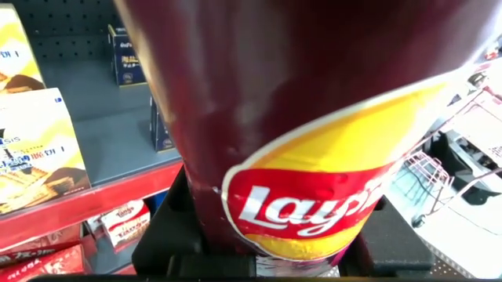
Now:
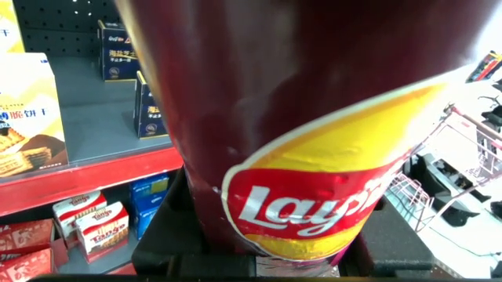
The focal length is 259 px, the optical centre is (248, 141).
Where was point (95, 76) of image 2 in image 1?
[109, 81]
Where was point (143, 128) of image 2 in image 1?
[160, 142]
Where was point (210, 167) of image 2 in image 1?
on the gripper
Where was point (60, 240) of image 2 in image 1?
[88, 235]
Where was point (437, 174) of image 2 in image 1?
[459, 152]
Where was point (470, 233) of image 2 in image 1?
[489, 211]
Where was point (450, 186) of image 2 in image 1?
[472, 165]
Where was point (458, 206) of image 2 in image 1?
[480, 186]
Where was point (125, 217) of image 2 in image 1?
[147, 213]
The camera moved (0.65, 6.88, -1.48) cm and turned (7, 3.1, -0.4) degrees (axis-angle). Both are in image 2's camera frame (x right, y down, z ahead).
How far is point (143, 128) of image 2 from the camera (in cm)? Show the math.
In image 1: (160, 142)
Lens distortion: small
Without the rotation = (160, 142) rotated by (-7, -3.1, 0.4) degrees = (143, 173)
Shift in y = 173 - 128 = 45 px
Pixels from centre = 173 - 141 = 32 px
Depth = (focal length * move down - pixels from centre * move ahead) / shift = (259 * 6.88 - 32 * (-1.48)) / 45 = (1781.92 - (-47.36)) / 45 = 1829.28 / 45 = 40.7 cm
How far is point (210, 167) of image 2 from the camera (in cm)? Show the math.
In image 1: it moves with the camera, so can't triangulate
Depth ~ 5.4 cm
